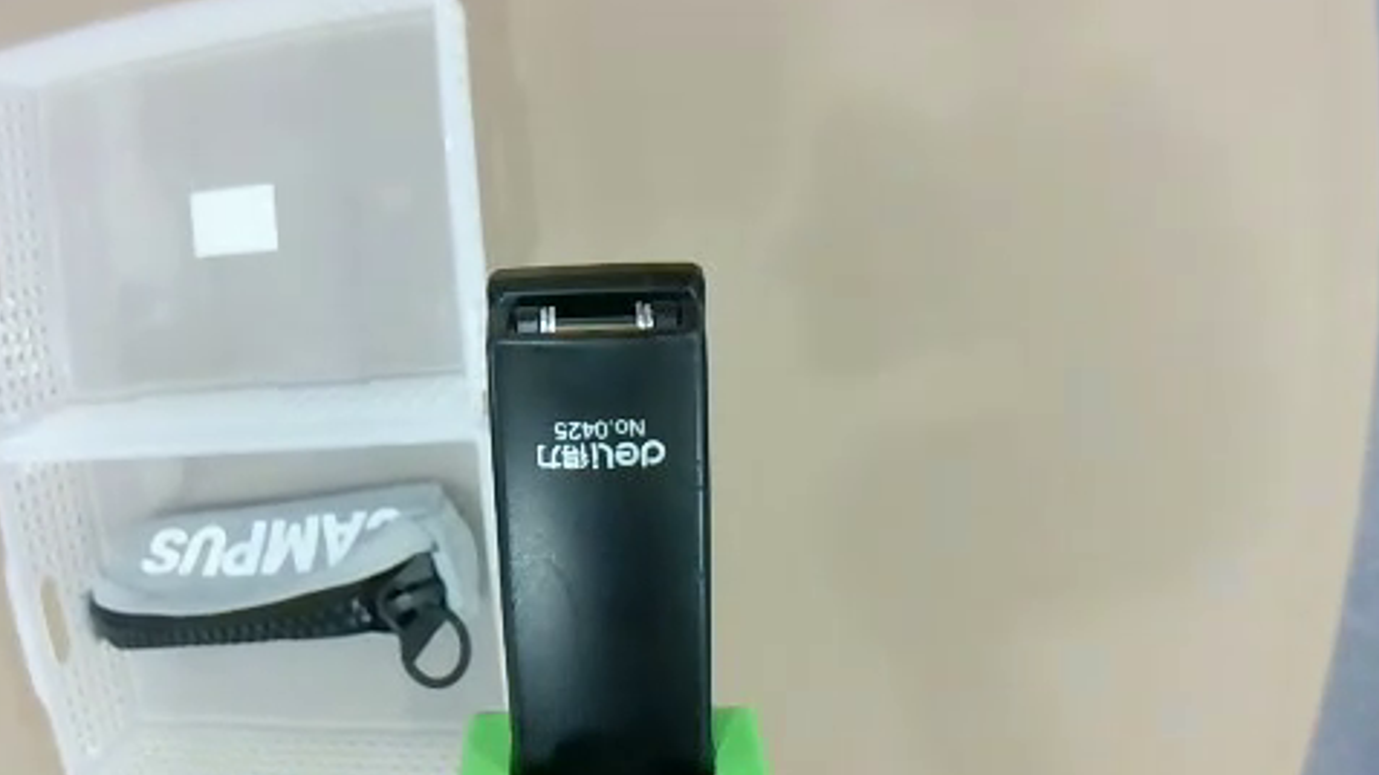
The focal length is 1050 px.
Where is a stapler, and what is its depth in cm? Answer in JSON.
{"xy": [602, 631], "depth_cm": 12.3}
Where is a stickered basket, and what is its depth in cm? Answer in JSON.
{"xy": [357, 169], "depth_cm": 51.6}
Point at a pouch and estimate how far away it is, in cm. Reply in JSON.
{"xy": [267, 562], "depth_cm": 53.6}
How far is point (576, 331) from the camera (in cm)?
11.9
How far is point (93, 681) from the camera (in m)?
0.585
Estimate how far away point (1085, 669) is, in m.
0.548
